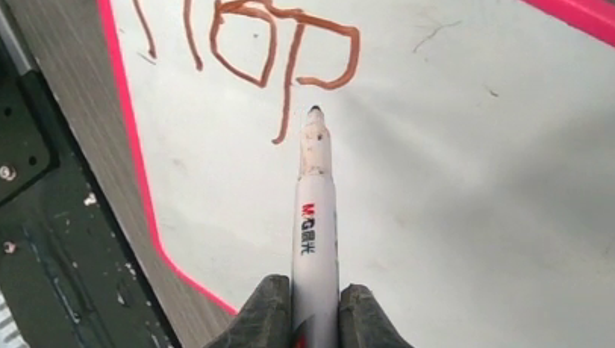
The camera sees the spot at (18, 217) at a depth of 46.4 centimetres.
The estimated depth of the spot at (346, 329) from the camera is 11.2 centimetres.
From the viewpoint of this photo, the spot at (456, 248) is 21.6 centimetres away.
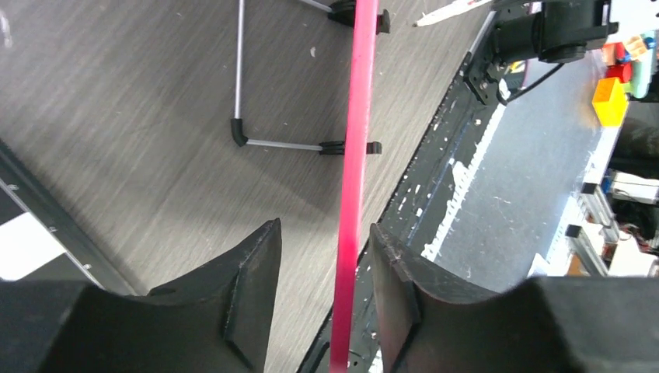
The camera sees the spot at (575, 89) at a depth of 70.5 centimetres.
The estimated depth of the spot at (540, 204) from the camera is 67.1 centimetres.
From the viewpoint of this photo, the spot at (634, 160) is 271.2 centimetres away.
